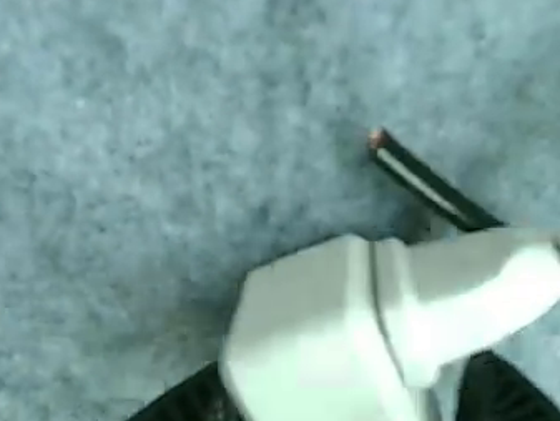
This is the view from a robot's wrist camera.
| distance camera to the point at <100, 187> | 11.5 cm |
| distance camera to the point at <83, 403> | 12.9 cm |
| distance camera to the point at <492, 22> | 11.1 cm |
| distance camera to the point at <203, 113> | 11.2 cm |
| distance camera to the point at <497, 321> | 8.9 cm |
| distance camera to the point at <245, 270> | 12.2 cm |
